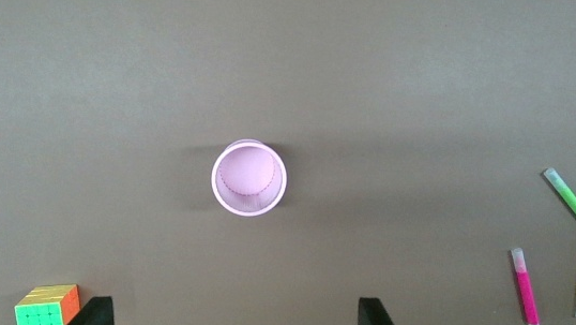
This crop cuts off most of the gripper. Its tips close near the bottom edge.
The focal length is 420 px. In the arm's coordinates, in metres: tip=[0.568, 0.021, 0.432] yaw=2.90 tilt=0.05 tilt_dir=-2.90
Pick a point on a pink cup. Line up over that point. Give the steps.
Pink cup: pixel (248, 173)
Where the gripper would land: (243, 190)
Error right in the image ~ 0.008 m
Error up in the image ~ 0.025 m
Image right, in the arm's axes = (cos(yaw), sin(yaw)) = (cos(2.90), sin(2.90)) = (-0.971, 0.239)
Image up, in the arm's axes = (-sin(yaw), cos(yaw)) = (-0.239, -0.971)
Move = error right * image right + error up * image up = 0.008 * (-0.971, 0.239) + 0.025 * (-0.239, -0.971) = (-0.014, -0.022) m
Goal = tip + move = (0.568, 0.021) + (-0.014, -0.022) = (0.554, -0.001) m
Length of the move = sqrt((-0.014)**2 + (-0.022)**2) = 0.026 m
Lined up to begin with (within 0.02 m)? 0.026 >= 0.02, so no
